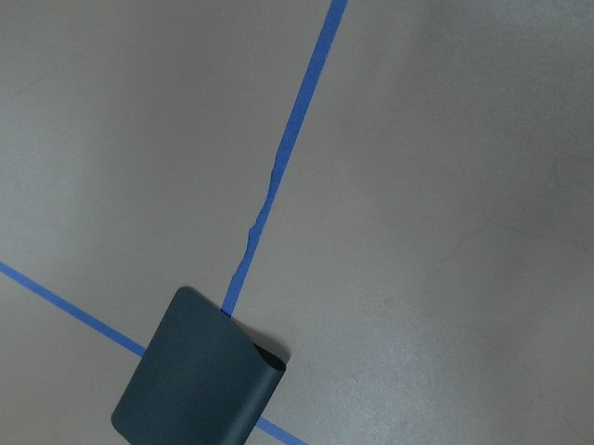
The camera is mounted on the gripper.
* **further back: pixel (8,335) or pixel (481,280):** pixel (8,335)
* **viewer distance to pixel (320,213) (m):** 0.293
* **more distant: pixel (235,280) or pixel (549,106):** pixel (235,280)
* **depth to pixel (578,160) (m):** 0.240
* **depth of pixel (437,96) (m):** 0.258
